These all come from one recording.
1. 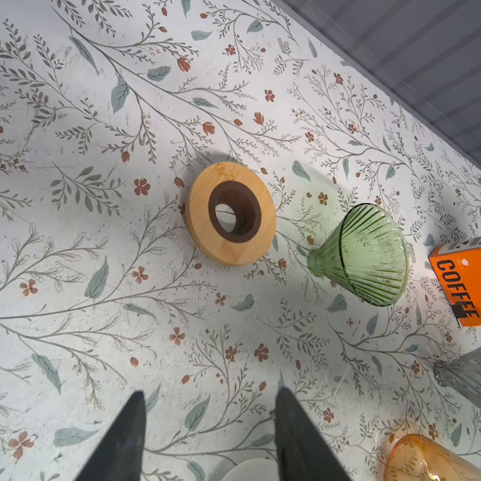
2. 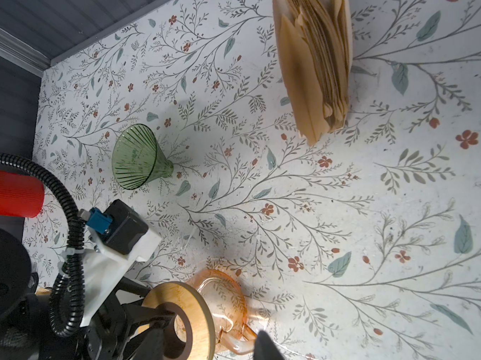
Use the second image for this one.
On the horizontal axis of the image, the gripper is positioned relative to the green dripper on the right.
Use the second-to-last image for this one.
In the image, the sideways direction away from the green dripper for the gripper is left.
